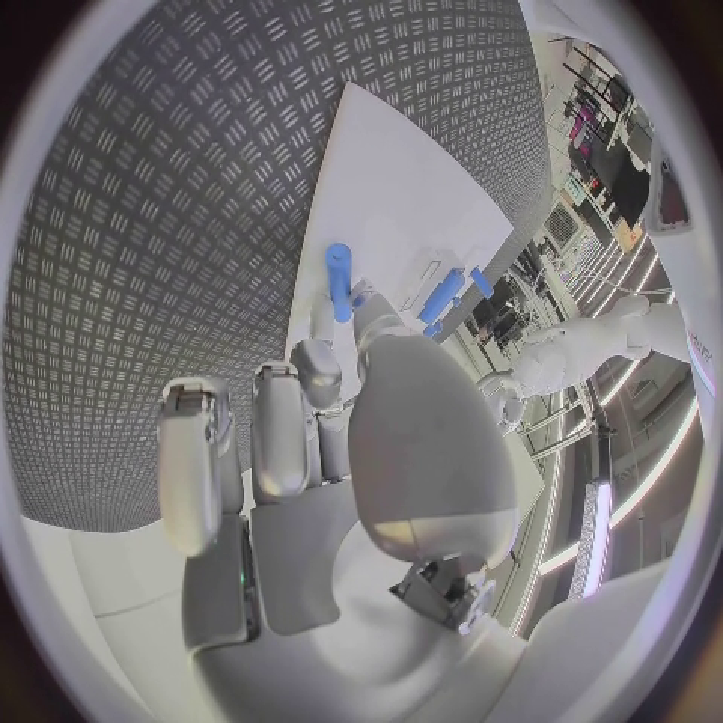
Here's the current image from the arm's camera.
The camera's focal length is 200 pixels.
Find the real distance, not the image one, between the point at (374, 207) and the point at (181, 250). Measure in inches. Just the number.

4

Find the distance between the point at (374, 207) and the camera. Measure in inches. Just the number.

4

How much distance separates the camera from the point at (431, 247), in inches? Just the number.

7

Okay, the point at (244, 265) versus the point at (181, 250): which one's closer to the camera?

point at (181, 250)

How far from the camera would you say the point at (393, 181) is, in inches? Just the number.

4

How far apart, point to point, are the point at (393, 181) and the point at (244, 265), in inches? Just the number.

3

